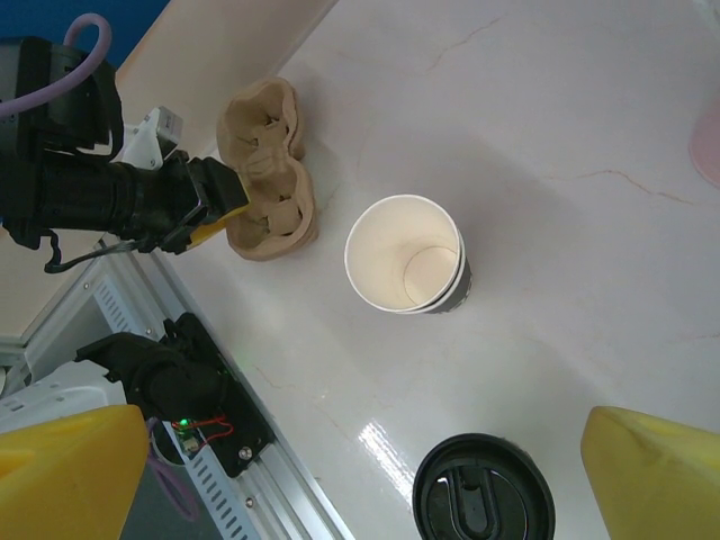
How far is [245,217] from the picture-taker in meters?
0.501

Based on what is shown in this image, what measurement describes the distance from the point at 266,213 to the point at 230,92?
23.9cm

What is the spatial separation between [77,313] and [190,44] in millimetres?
416

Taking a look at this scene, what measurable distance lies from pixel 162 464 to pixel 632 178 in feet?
1.920

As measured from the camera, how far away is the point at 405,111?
0.494 metres

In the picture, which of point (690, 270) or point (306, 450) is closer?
point (690, 270)

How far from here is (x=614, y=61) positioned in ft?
1.353

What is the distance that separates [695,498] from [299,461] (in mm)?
440

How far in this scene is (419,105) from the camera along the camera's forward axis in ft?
1.601

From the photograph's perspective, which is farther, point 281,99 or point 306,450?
point 281,99

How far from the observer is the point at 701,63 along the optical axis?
38.3 centimetres

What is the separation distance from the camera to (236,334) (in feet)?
1.716

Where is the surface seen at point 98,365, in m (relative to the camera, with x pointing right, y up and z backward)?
(-0.231, -0.085, -0.390)

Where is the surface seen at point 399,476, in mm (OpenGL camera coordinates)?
(40, -194, -413)

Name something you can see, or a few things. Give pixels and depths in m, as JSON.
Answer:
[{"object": "open white cup", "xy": [405, 253], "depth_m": 0.415}, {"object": "brown pulp cup carrier", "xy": [268, 169], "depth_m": 0.492}]

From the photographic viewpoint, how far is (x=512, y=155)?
1.422 feet

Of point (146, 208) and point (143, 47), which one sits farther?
point (143, 47)

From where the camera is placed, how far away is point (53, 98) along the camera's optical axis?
0.284 meters
